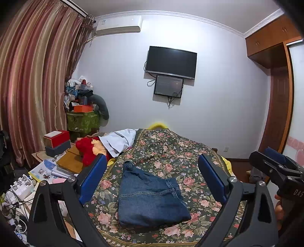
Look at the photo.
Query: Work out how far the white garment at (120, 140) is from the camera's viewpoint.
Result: I'd estimate 0.869 m.
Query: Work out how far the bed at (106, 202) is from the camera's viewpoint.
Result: I'd estimate 0.337 m.
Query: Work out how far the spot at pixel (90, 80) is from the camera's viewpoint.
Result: I'd estimate 1.779 m.
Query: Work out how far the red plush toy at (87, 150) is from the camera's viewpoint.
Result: I'd estimate 0.633 m.
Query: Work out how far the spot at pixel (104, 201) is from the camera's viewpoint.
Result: I'd estimate 0.338 m.
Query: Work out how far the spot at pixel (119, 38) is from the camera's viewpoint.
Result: I'd estimate 1.608 m.
